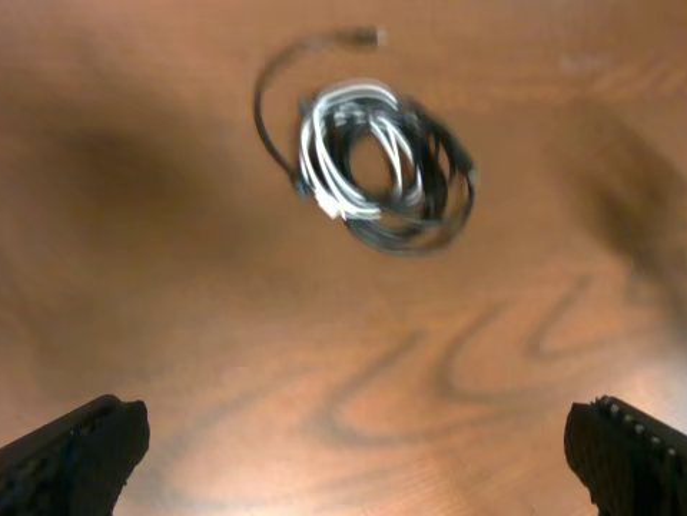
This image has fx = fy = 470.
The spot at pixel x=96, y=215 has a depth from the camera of 0.30 m.
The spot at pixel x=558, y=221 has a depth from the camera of 0.44 m.
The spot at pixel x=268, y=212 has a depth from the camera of 0.34 m.
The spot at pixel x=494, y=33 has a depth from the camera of 0.47 m.
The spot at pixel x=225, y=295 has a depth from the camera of 0.31 m.
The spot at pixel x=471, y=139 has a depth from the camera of 0.42 m.
